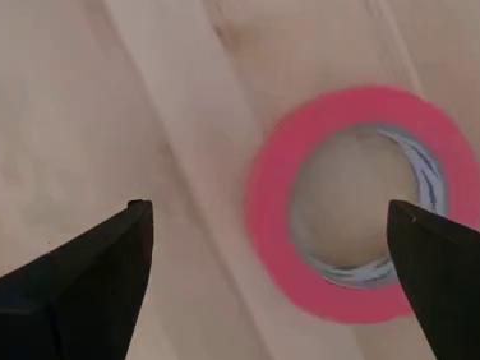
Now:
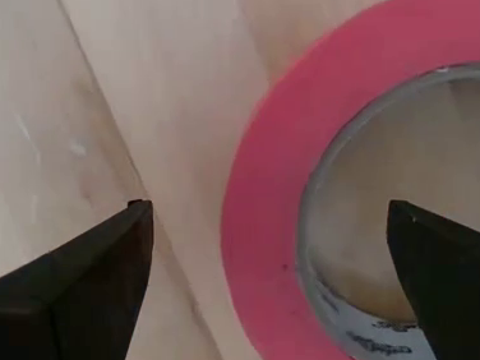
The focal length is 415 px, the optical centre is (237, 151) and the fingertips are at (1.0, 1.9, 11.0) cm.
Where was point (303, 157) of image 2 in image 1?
[289, 176]
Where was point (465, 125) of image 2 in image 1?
[366, 156]
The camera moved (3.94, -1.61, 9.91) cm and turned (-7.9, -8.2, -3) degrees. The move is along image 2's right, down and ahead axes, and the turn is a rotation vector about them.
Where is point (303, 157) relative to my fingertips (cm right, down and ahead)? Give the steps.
In image 1: (289, 176)
Lens distortion: small
Corrected for the turn = (289, 176) rotated by (7.9, 8.2, 3) degrees = (351, 123)
Shift in x = 351 - 303 = 48 px
Pixels from centre = 351 - 237 = 114 px
Depth = (focal length * move right - pixels from centre * move ahead) / shift = (415 * 3.94 - 114 * 9.91) / 48 = (1635.1 - 1129.74) / 48 = 505.36 / 48 = 10.5 cm
Right of the camera = (x - centre x) * depth / focal length = (303 - 237) * 10.5 / 415 = 1.7 cm
Down from the camera = (y - centre y) * depth / focal length = (157 - 151) * 10.5 / 415 = 0.2 cm
Offset = (right, down, depth) - fingertips = (1.7, 0.2, 10.5) - (1.0, 1.9, 11.0) = (0.7, -1.7, -0.5) cm
If I closed now, would that point be between the fingertips? maybe
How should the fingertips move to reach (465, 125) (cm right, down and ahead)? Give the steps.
In image 1: (366, 156)
Lens distortion: small
Corrected for the turn = (366, 156) rotated by (7.9, 8.2, 3) degrees = (437, 106)
Shift in x = 437 - 465 = -28 px
Pixels from centre = 437 - 237 = 200 px
Depth = (focal length * move right - pixels from centre * move ahead) / shift = (415 * 3.94 - 200 * 9.91) / (-28) = (1635.1 - 1982) / (-28) = -346.9 / (-28) = 12.4 cm
Right of the camera = (x - centre x) * depth / focal length = (465 - 237) * 12.4 / 415 = 6.8 cm
Down from the camera = (y - centre y) * depth / focal length = (125 - 151) * 12.4 / 415 = -0.8 cm
Offset = (right, down, depth) - fingertips = (6.8, -0.8, 12.4) - (1.0, 1.9, 11.0) = (5.8, -2.7, 1.4) cm
If I closed now, would that point be between the fingertips? no
